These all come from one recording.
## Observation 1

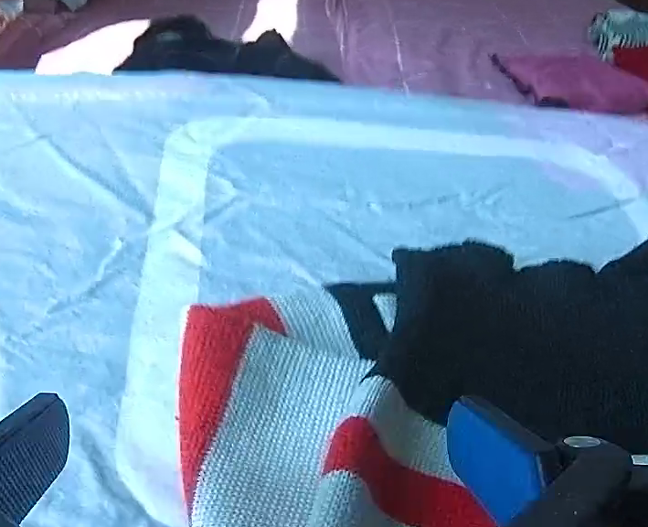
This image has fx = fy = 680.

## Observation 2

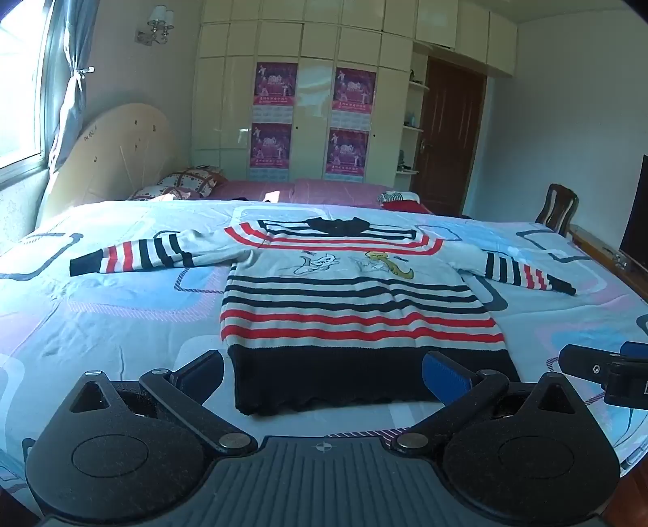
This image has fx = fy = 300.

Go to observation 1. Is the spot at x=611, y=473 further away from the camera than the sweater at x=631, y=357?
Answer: No.
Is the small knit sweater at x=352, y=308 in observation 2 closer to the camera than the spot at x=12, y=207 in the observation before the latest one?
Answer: No.
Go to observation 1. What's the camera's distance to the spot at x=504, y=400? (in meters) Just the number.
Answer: 0.199
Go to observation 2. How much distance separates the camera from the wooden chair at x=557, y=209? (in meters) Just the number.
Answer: 2.085
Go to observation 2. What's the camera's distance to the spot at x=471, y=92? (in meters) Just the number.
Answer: 2.885
